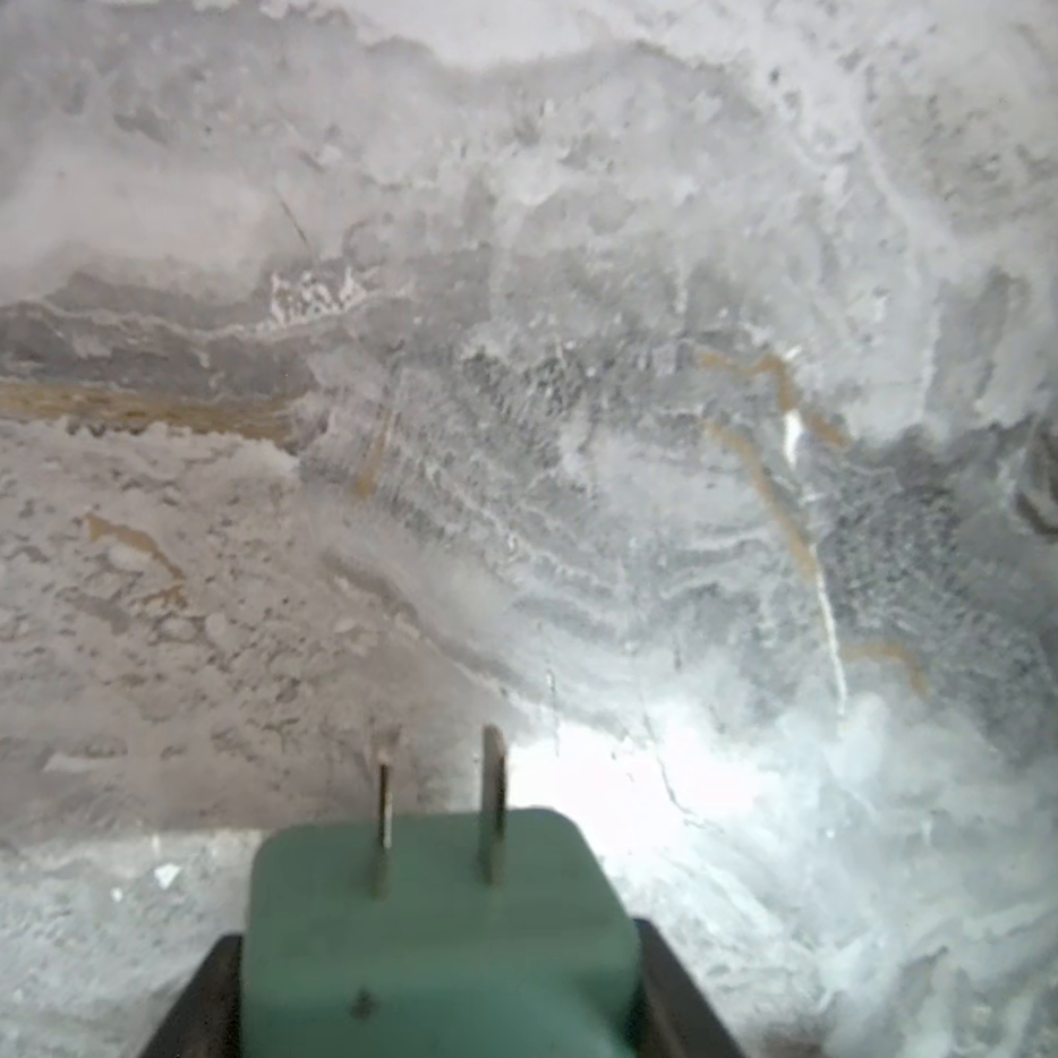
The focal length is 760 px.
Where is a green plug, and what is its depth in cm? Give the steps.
Pixel: (442, 961)
Edges: (242, 959), (638, 959)
Size in the image = 638 - 242 = 396 px
True size: about 3.9 cm
Distance = focal length * true size / size in the image = 760 * 3.9 / 396 = 7.5 cm
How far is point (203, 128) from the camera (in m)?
0.09
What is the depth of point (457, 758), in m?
0.12
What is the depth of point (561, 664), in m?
0.12
